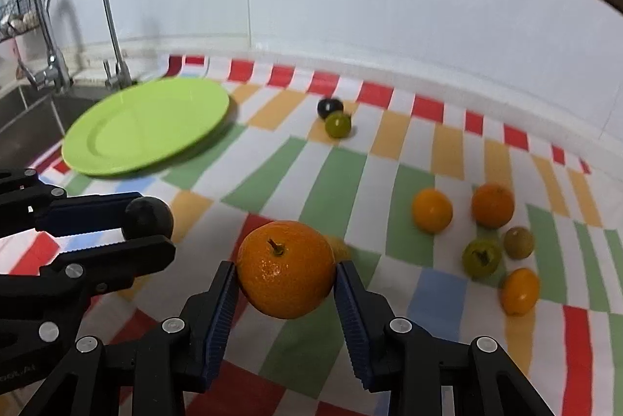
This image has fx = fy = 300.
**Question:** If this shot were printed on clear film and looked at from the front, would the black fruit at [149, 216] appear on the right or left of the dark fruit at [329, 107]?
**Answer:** Left.

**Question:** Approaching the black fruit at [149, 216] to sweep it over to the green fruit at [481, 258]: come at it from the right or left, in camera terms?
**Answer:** Left.

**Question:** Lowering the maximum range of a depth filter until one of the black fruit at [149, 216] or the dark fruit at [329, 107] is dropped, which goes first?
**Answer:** The dark fruit.

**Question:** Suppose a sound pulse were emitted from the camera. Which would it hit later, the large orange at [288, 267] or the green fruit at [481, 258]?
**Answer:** The green fruit.

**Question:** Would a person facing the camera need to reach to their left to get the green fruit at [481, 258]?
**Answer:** Yes.

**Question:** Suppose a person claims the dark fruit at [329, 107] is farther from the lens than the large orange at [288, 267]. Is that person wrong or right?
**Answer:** Right.

